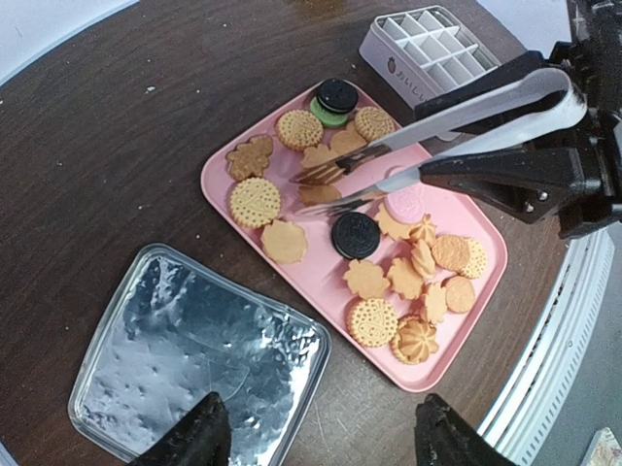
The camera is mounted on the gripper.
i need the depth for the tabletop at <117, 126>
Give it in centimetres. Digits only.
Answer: 28.1
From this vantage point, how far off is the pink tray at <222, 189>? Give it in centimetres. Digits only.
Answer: 29.0
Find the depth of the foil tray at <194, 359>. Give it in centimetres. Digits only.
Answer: 24.8
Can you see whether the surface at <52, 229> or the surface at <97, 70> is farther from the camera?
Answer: surface at <97, 70>
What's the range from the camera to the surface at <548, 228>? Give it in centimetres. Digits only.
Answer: 40.9
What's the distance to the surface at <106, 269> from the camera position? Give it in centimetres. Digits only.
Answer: 24.7
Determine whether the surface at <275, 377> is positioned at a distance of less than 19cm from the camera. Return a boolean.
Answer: false
